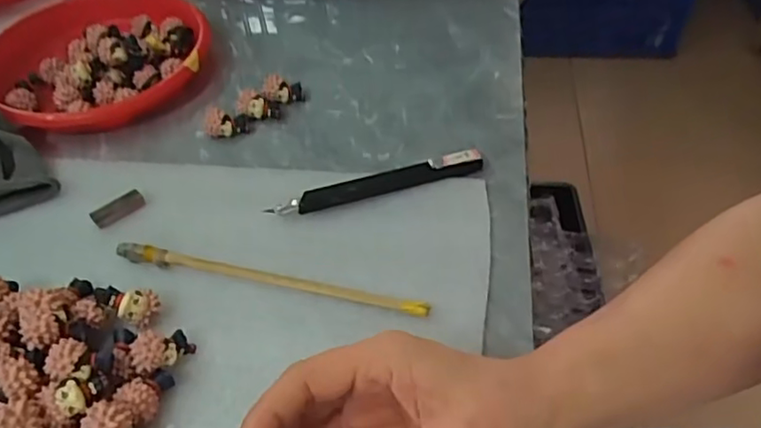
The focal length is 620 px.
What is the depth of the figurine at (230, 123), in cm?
44.1
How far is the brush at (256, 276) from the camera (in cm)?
34.7
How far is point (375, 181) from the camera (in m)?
0.386
